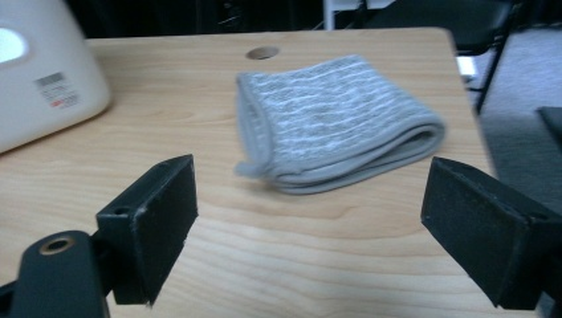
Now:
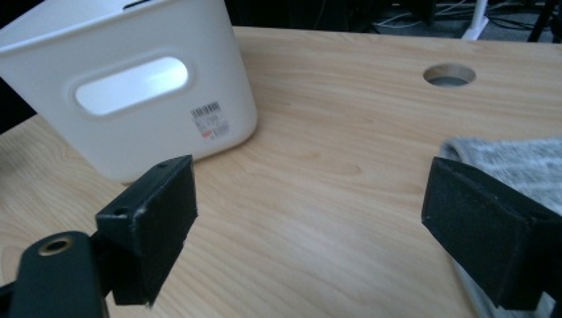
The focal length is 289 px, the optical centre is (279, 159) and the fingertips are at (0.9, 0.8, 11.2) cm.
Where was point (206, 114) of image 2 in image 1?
[50, 84]
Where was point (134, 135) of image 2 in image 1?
out of view
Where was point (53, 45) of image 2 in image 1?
out of view
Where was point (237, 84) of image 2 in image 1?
[80, 58]
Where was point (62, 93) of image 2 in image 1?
out of view
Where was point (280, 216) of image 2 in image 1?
[127, 152]
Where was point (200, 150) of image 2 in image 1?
[53, 120]
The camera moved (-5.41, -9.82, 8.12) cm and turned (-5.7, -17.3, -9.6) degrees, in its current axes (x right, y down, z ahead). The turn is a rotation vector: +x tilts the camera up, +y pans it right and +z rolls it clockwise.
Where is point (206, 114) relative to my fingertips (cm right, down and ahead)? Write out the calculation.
Match in image 1: (50, 84)
Lens distortion: small
Without the rotation = (50, 84) rotated by (5.7, 17.3, 9.6) degrees = (177, 41)
Disparity in y = 41 − 114 = -73 px
Pixels from centre = 41 − 159 = -118 px
Depth = (focal length × move down − pixels from centre × move ahead) ÷ disparity = (289 × (-9.82) − (-118) × 8.12) ÷ (-73) = (-2837.98 − (-958.16)) ÷ (-73) = -1879.82 ÷ (-73) = 25.8 cm
Right of the camera = (x − centre x) × depth ÷ focal length = (206 − 279) × 25.8 ÷ 289 = -6.5 cm
Down from the camera = (y − centre y) × depth ÷ focal length = (114 − 159) × 25.8 ÷ 289 = -4.0 cm
Offset = (right, down, depth) − fingertips = (-6.5, -4.0, 25.8) − (0.9, 0.8, 11.2) = (-7.4, -4.8, 14.6) cm
Between the fingers? no
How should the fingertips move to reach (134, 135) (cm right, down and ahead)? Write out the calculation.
Match in image 1: out of view, so can't triangulate
Estimated depth ≈ 24.7 cm
Right of the camera = (x − centre x) × depth ÷ focal length = (134 − 279) × 24.7 ÷ 289 = -12.4 cm
Down from the camera = (y − centre y) × depth ÷ focal length = (135 − 159) × 24.7 ÷ 289 = -2.1 cm
Offset = (right, down, depth) − fingertips = (-12.4, -2.1, 24.7) − (0.9, 0.8, 11.2) = (-13.3, -2.9, 13.5) cm
Between the fingers? no
